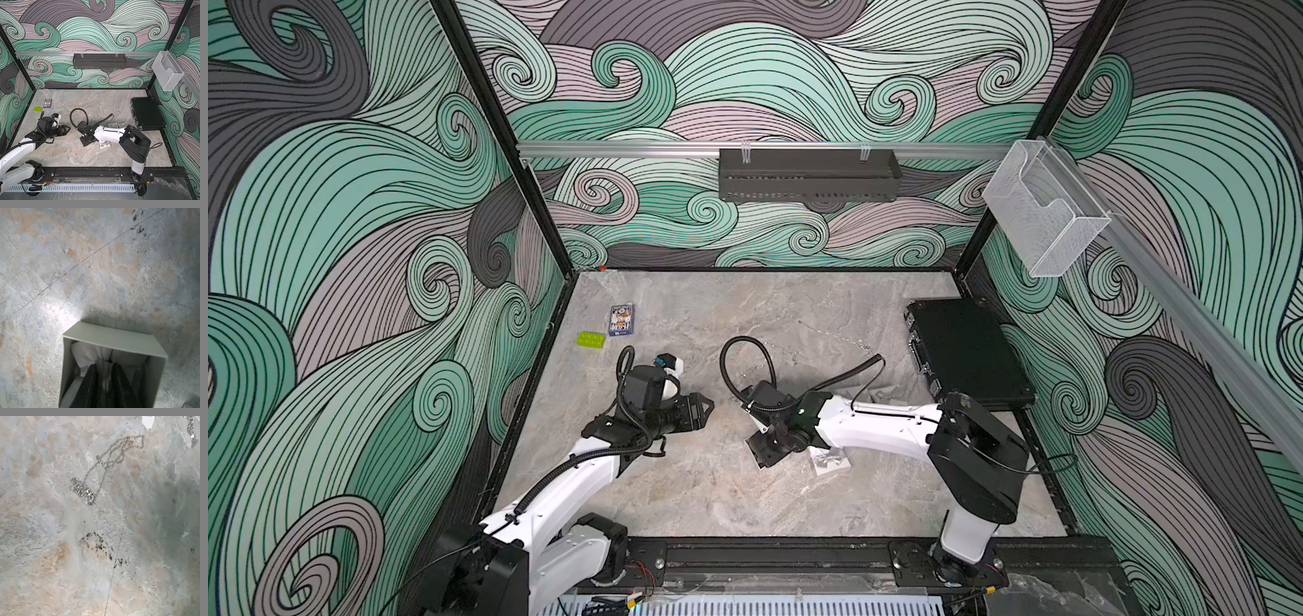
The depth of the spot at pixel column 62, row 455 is 214 mm.
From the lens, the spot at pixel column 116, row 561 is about 218 mm away.
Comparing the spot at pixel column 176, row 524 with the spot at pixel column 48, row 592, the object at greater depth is the spot at pixel column 176, row 524.
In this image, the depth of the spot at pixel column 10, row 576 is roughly 171 mm.
